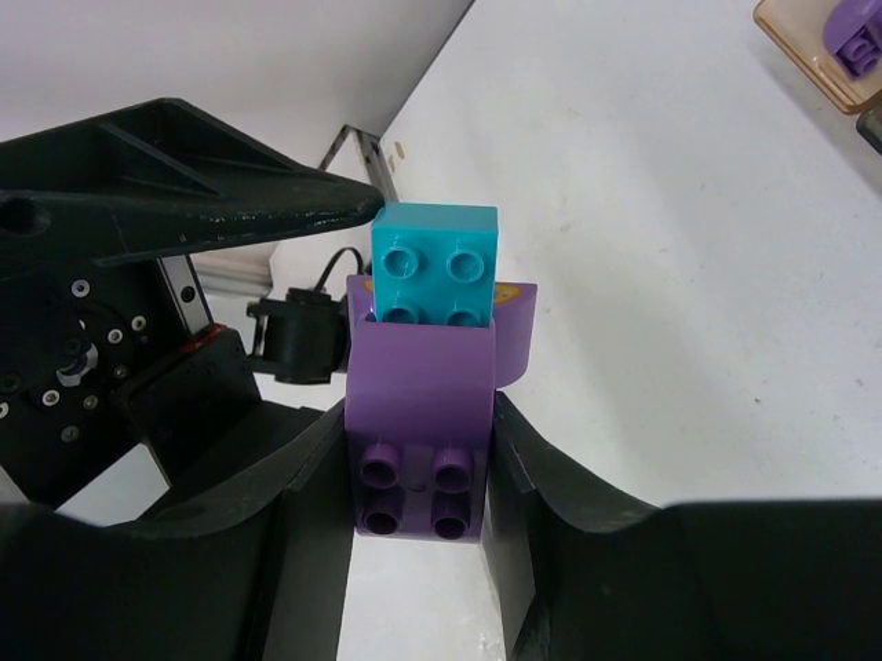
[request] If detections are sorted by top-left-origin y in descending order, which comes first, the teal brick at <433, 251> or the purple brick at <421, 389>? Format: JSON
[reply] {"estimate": "the purple brick"}
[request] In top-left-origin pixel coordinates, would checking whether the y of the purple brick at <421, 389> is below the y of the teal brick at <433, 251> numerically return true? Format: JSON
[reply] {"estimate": "no"}
